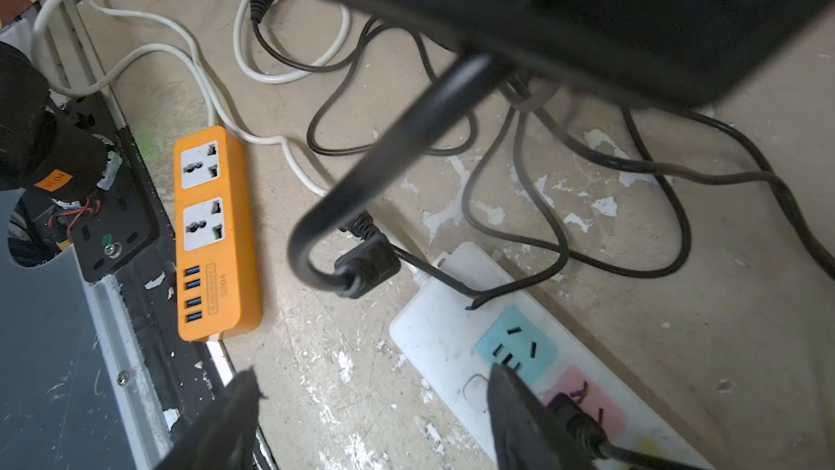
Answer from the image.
**Which side of the orange power strip at column 213, row 236 do I nudge, right or left, so it ends up farther from the middle of the image?**
right

**If the gripper drifted off the orange power strip at column 213, row 236 and ended up over the white power strip at column 444, row 332, which way did it drift, left or right?**
right

**If each object's y is its pixel distance from the top edge of the image, which is farther from zero, the white power strip at column 444, row 332 or the orange power strip at column 213, row 236?**
the white power strip

**Would a rightward sideways sweep of the gripper, in the camera's view, be the direction that could clip the white power strip at column 444, row 332?**
yes

